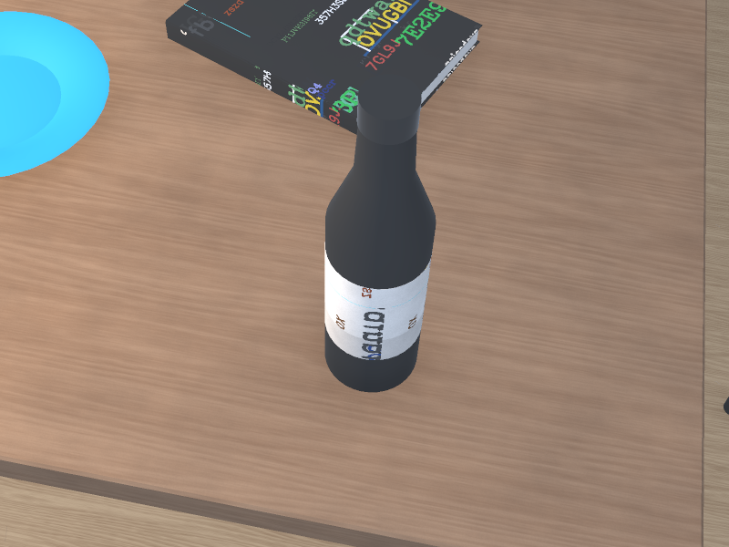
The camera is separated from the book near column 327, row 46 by 82.3 centimeters.
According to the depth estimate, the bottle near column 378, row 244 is 54.9 centimeters from the camera.
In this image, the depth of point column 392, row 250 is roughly 55.1 centimeters.
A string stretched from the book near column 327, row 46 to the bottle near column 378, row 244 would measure 32.0 centimeters.
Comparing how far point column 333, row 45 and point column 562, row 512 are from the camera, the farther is point column 333, row 45.
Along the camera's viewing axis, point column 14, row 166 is 74.8 centimeters out.
